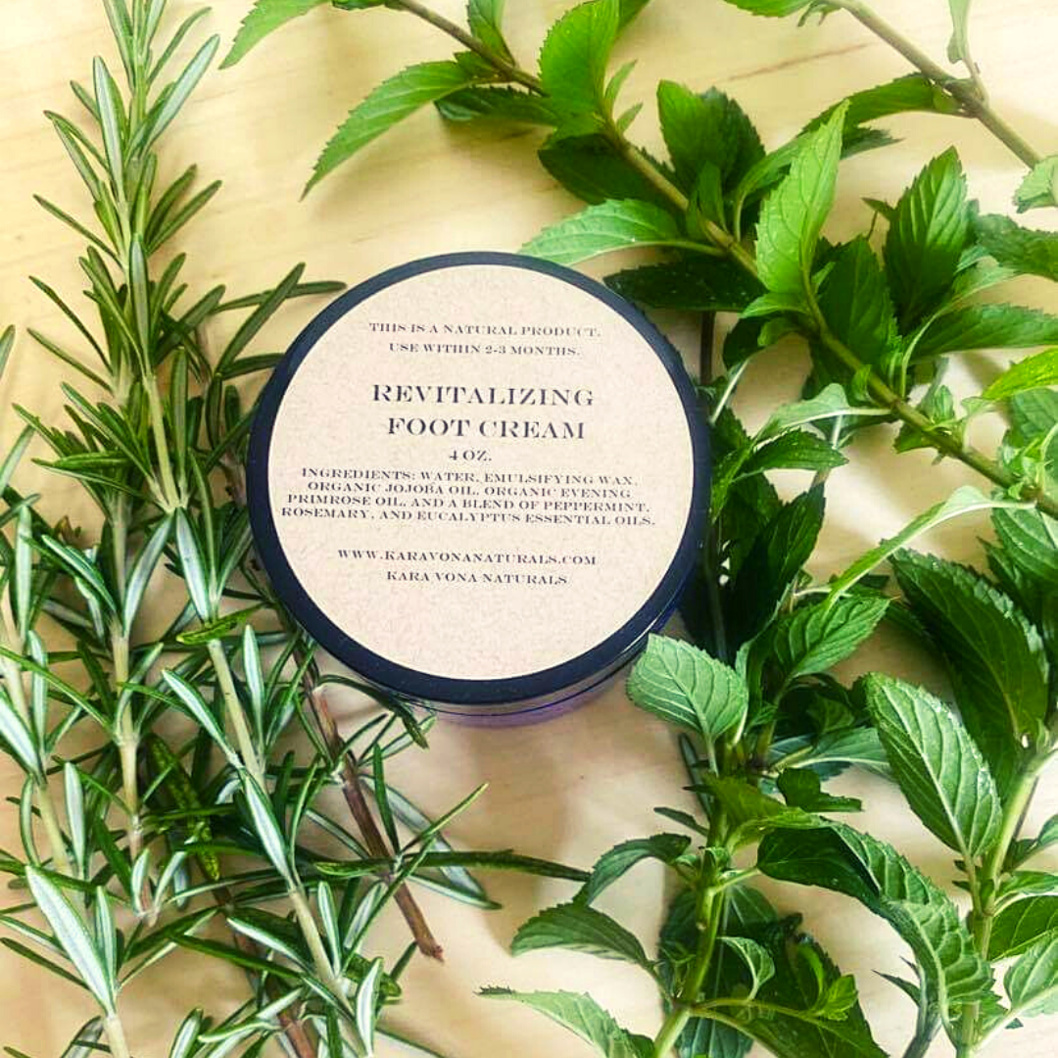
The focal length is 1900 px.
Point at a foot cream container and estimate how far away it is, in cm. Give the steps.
Pixel: (479, 481)
Opposite edges: (381, 275), (578, 697)
Size in the image = sqrt((578 - 381)^2 + (697 - 275)^2) = 466 px
Physical size: about 7.6 cm
Depth = focal length * physical size / size in the image = 1900 * 7.6 / 466 = 31.0 cm
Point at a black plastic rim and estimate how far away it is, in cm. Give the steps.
Pixel: (447, 684)
Opposite edges: (247, 467), (697, 551)
Size in the image = sqrt((697 - 247)^2 + (551 - 467)^2) = 458 px
Physical size: about 7.4 cm
Depth = focal length * physical size / size in the image = 1900 * 7.4 / 458 = 30.7 cm
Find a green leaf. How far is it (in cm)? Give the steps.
Pixel: (981, 655)
Opposite edges: (933, 557), (1017, 769)
Size in the image = sqrt((1017 - 933)^2 + (769 - 557)^2) = 228 px
Physical size: about 3.7 cm
Depth = focal length * physical size / size in the image = 1900 * 3.7 / 228 = 30.8 cm
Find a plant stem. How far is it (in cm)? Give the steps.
Pixel: (990, 884)
Opposite edges: (956, 1053), (1039, 752)
Size in the image = sqrt((1039 - 956)^2 + (1053 - 752)^2) = 312 px
Physical size: about 4.9 cm
Depth = focal length * physical size / size in the image = 1900 * 4.9 / 312 = 29.8 cm
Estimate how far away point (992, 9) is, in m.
0.351
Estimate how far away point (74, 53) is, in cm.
35.3
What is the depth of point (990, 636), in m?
0.310
